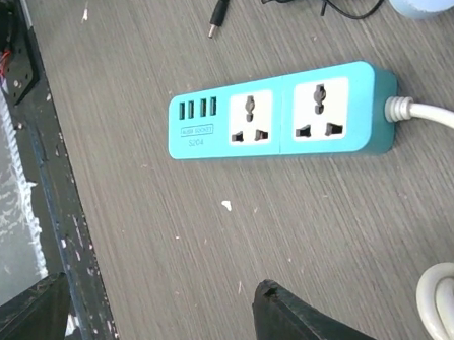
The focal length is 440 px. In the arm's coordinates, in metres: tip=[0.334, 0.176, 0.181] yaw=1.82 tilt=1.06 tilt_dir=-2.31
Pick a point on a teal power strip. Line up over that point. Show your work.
Teal power strip: pixel (309, 113)
Going straight down, the gripper lands at: (357, 253)
Error right in the picture ≈ -0.018 m
Error up in the picture ≈ 0.084 m
Picture right, in the arm's axes = (cos(yaw), sin(yaw)) = (cos(1.82), sin(1.82)) = (-0.247, 0.969)
Picture up, in the arm's axes = (-sin(yaw), cos(yaw)) = (-0.969, -0.247)
Move = error right * picture right + error up * picture up = -0.018 * (-0.247, 0.969) + 0.084 * (-0.969, -0.247) = (-0.077, -0.038) m
Goal = tip + move = (0.334, 0.176) + (-0.077, -0.038) = (0.257, 0.138) m
Distance to move = sqrt((-0.077)^2 + (-0.038)^2) = 0.086 m
Lined up before moving (within 0.02 m)? 0.086 >= 0.02, so no
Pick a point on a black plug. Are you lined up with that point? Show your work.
Black plug: pixel (219, 11)
Going straight down, the gripper lands at: (357, 253)
Error right in the picture ≈ -0.104 m
Error up in the picture ≈ 0.178 m
Picture right, in the arm's axes = (cos(yaw), sin(yaw)) = (cos(1.82), sin(1.82)) = (-0.247, 0.969)
Picture up, in the arm's axes = (-sin(yaw), cos(yaw)) = (-0.969, -0.247)
Move = error right * picture right + error up * picture up = -0.104 * (-0.247, 0.969) + 0.178 * (-0.969, -0.247) = (-0.147, -0.145) m
Goal = tip + move = (0.334, 0.176) + (-0.147, -0.145) = (0.187, 0.031) m
Distance to move = sqrt((-0.147)^2 + (-0.145)^2) = 0.206 m
Lined up (within 0.02 m)? 0.206 >= 0.02, so no
